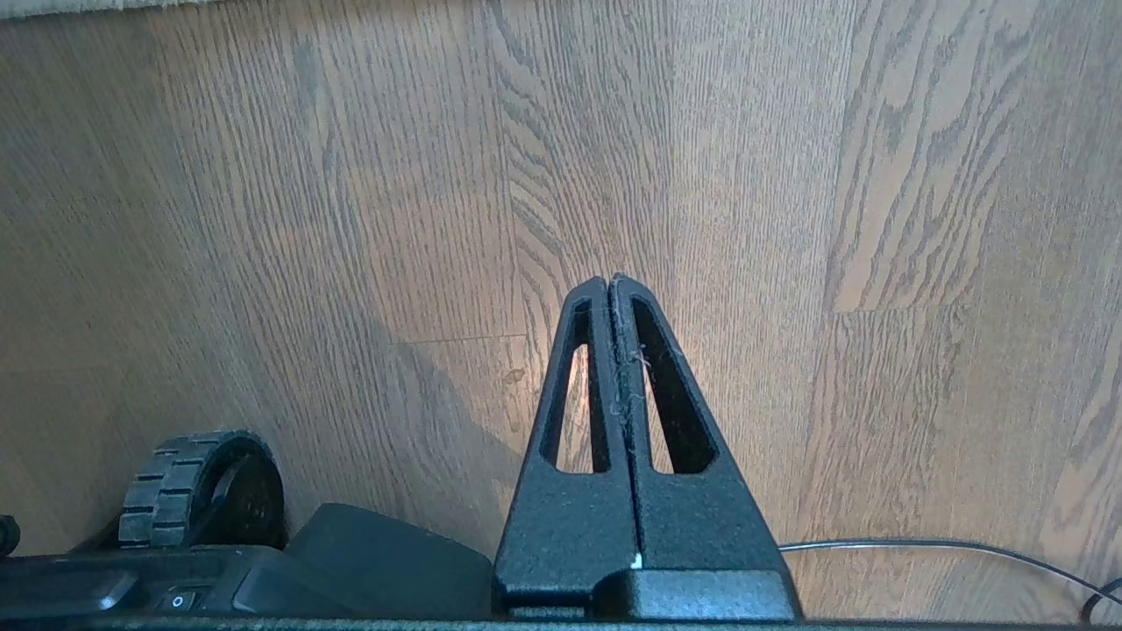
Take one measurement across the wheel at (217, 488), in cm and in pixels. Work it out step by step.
Actual size ≈ 12.1 cm
Edge pixels: (128, 490), (281, 488)
Size in the image = √((281 - 128)² + (490 - 488)²) = 153 px
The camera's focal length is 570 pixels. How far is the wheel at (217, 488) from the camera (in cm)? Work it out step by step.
Depth = focal length × actual size / size in the image = 570 × 12.1 / 153 = 45.1 cm
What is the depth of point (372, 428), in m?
0.53
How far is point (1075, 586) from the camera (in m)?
0.59
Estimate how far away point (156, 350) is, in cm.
50.2
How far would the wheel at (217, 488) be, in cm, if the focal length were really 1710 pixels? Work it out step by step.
Depth = focal length × actual size / size in the image = 1710 × 12.1 / 153 = 135.2 cm
